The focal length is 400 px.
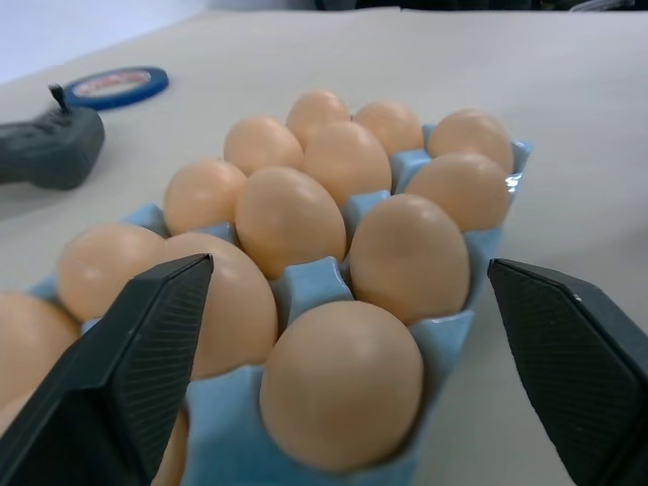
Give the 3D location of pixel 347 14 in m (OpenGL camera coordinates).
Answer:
(0.044, 0.430, -0.739)

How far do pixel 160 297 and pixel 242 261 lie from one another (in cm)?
4.8

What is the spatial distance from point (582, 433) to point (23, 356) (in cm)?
13.4

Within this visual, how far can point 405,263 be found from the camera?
117 millimetres

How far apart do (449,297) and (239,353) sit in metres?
0.061

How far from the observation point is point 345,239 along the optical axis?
144mm

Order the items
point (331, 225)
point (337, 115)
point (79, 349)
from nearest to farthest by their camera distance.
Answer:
1. point (79, 349)
2. point (331, 225)
3. point (337, 115)

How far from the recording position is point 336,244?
136 mm

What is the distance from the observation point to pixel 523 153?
7.59 inches

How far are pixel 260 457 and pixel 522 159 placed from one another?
0.575 feet

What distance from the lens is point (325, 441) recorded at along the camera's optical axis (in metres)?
0.087

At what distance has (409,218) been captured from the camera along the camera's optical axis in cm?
12.3

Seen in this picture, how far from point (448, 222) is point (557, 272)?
4.5 cm

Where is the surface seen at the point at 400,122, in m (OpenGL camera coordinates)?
(0.038, 0.061, -0.196)

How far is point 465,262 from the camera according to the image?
0.398 feet

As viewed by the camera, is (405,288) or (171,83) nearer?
(405,288)

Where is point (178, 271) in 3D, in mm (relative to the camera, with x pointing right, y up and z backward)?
(-31, -6, -84)

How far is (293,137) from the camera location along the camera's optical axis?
192 millimetres

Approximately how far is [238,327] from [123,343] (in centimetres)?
4.6

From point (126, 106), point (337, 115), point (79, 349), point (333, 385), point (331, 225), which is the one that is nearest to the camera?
point (79, 349)

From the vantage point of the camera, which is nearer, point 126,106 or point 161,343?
point 161,343

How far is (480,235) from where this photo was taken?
14.2cm

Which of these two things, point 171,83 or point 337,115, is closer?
point 337,115
